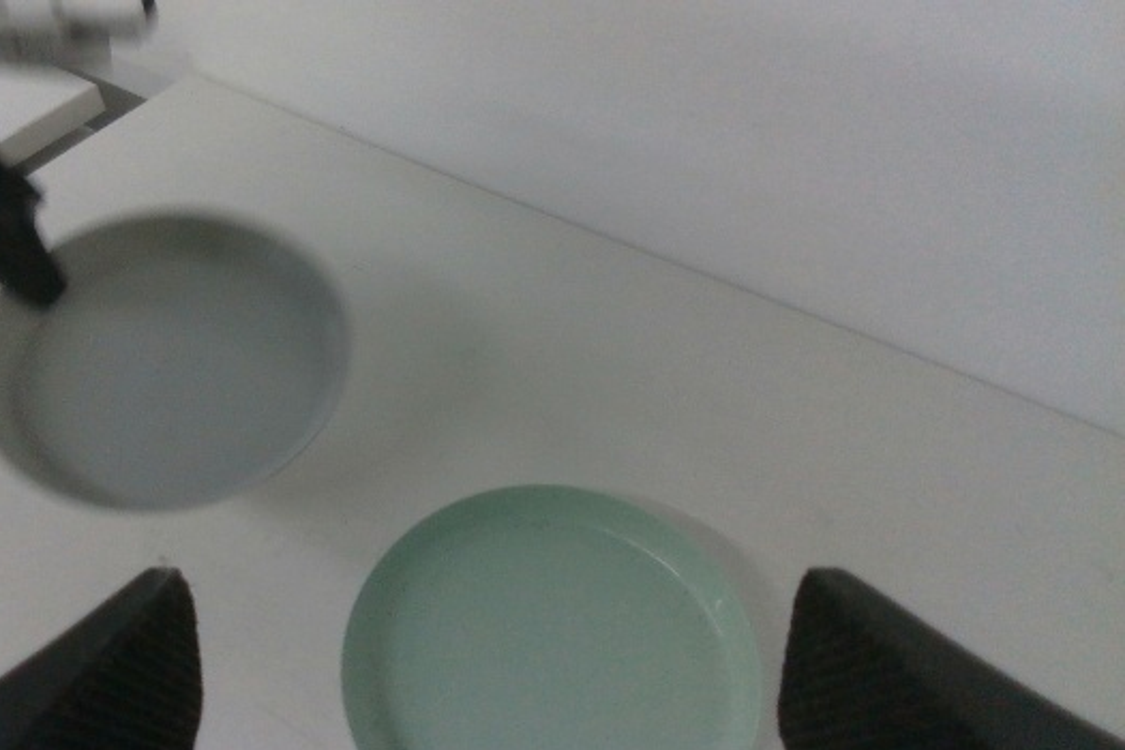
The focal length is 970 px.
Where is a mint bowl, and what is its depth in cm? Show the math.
Location: (551, 631)
Edge pixels: (348, 627), (766, 627)
Size in the image = 766 - 348 = 418 px
Actual size ≈ 19.9 cm
Distance from the camera = focal length × actual size / size in the image = 970 × 19.9 / 418 = 46.2 cm
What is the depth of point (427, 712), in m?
0.443
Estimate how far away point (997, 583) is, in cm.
47.2
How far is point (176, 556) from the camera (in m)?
0.508
